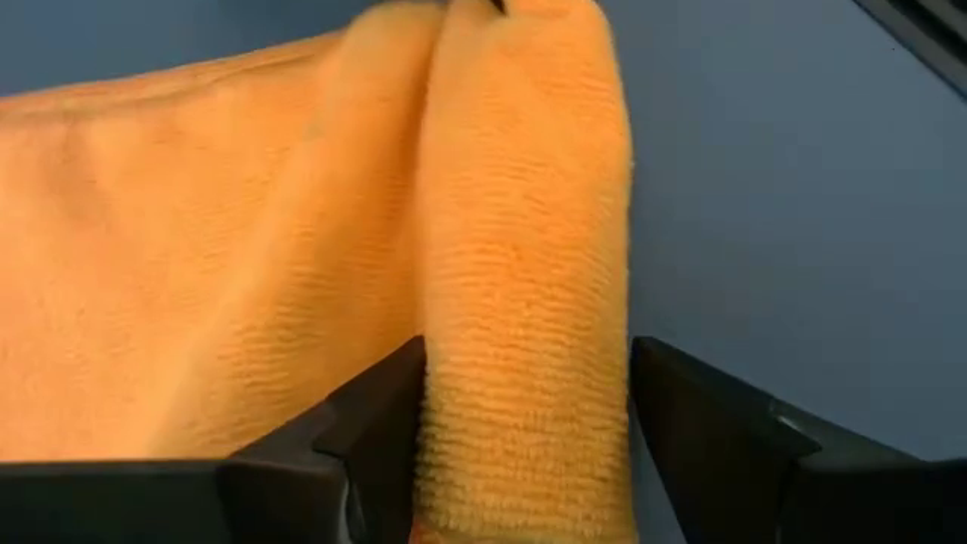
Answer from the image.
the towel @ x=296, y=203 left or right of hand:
left
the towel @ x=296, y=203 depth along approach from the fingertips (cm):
1.8
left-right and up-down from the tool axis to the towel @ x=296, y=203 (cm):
left 5.5 / up 3.2
